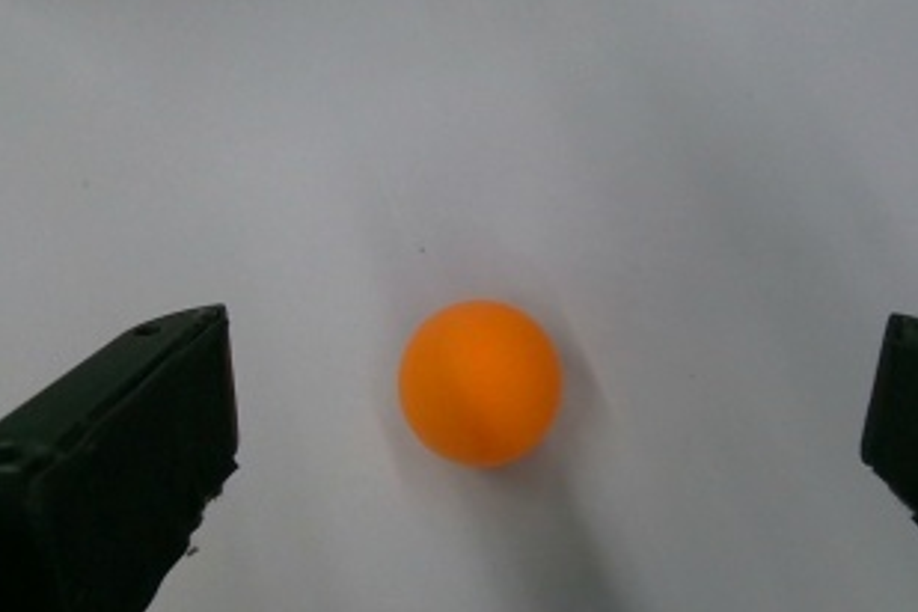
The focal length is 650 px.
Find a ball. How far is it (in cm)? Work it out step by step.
Position in the image: (479, 381)
Endpoints: (481, 301), (481, 467)
Apparent span = 467 - 301 = 166 px
Real span ≈ 3.8 cm
Depth = focal length × real span / apparent span = 650 × 3.8 / 166 = 14.9 cm
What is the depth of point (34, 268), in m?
0.19
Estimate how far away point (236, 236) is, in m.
0.19
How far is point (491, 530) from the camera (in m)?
0.17
